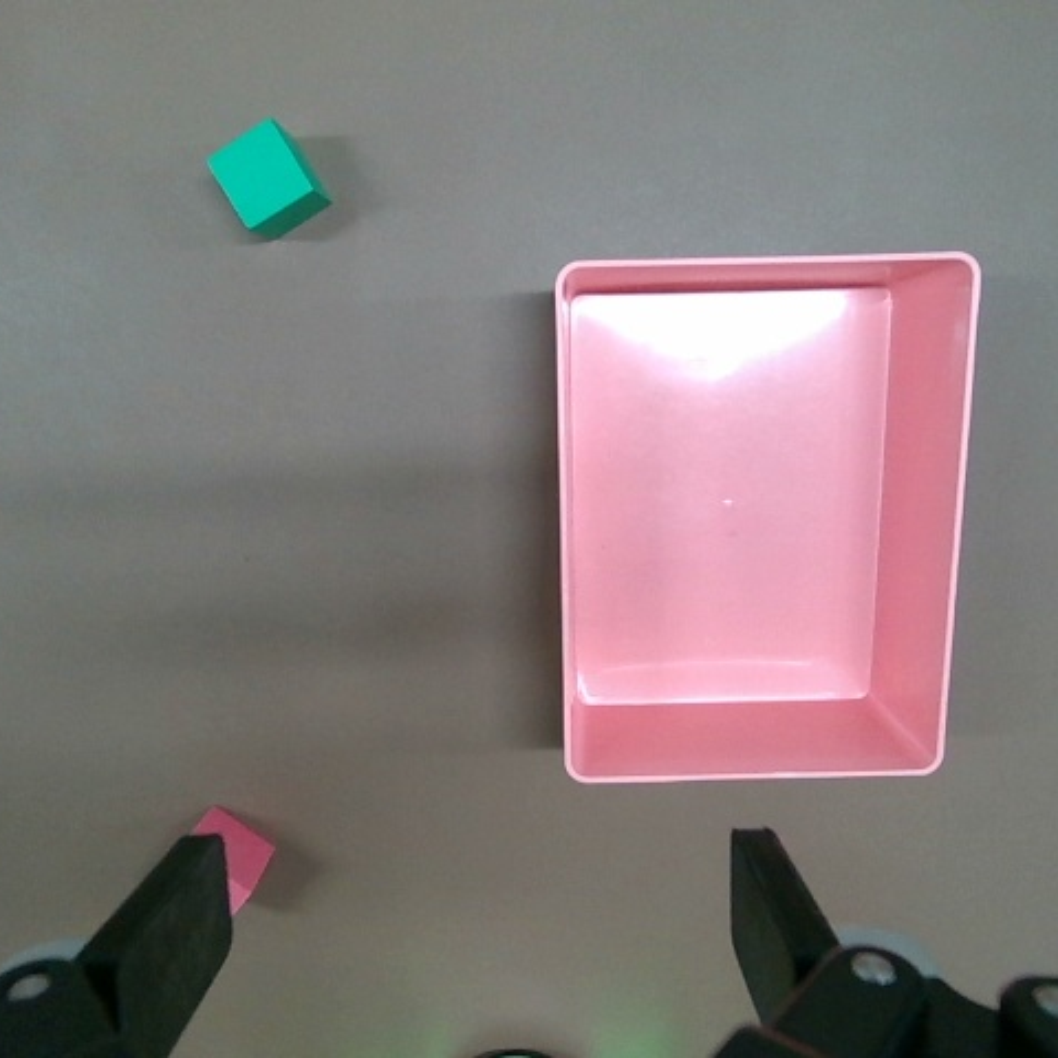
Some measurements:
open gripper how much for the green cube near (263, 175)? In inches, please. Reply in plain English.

The estimated width of the green cube near (263, 175) is 2.0 inches.

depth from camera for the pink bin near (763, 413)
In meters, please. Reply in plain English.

The depth of the pink bin near (763, 413) is 0.594 meters.

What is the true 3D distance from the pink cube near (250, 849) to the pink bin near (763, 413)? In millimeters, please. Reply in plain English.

Between the pink cube near (250, 849) and the pink bin near (763, 413), the distance is 503 millimeters.

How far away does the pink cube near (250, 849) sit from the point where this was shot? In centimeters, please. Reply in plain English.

In this image, the depth of the pink cube near (250, 849) is roughly 65.2 centimeters.

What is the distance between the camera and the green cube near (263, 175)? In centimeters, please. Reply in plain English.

The estimated depth of the green cube near (263, 175) from the camera is 51.7 centimeters.

